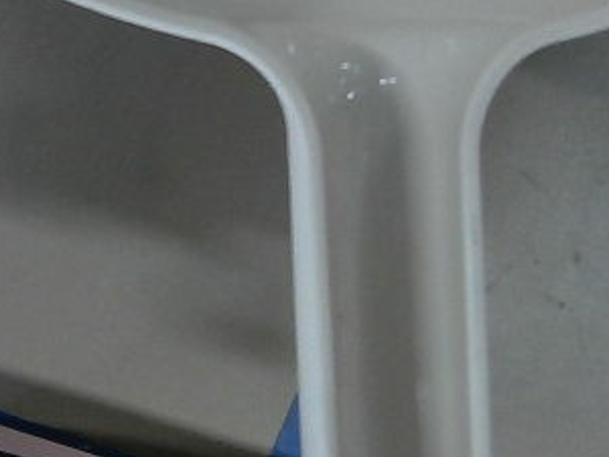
- Could you estimate how far the spot at (516, 151) is from the camera?
- Roughly 0.26 meters
- Could you estimate how far the spot at (222, 185) is from the camera?
- Roughly 0.26 meters
- Could you estimate how far the spot at (118, 393) is from the camera?
- Roughly 0.27 meters
